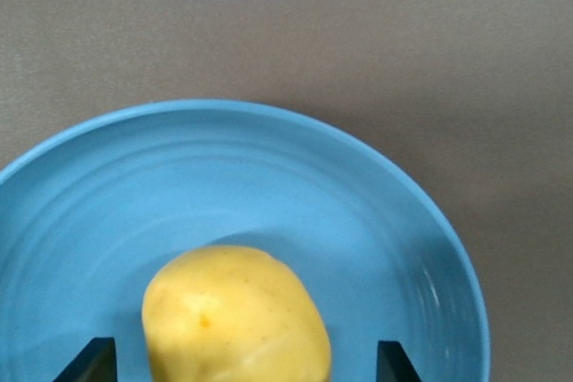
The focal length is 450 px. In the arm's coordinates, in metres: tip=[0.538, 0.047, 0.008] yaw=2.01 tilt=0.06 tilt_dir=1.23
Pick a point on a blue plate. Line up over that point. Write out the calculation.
Blue plate: at (46, 262)
Where the gripper would land: (250, 350)
Gap right in the image ≈ -0.073 m
Gap up in the image ≈ 0.034 m
Image right, in the arm's axes = (cos(yaw), sin(yaw)) = (cos(2.01), sin(2.01)) = (-0.425, 0.905)
Image up, in the arm's axes = (-sin(yaw), cos(yaw)) = (-0.905, -0.425)
Move = gap right · image right + gap up · image up = -0.073 · (-0.425, 0.905) + 0.034 · (-0.905, -0.425) = (0.000, -0.081) m
Goal = tip + move = (0.538, 0.047) + (0.000, -0.081) = (0.538, -0.034) m
Distance to move = √(0.000² + (-0.081)²) = 0.081 m
Lined up to begin with (within 0.02 m)? 0.081 ≥ 0.02, so no
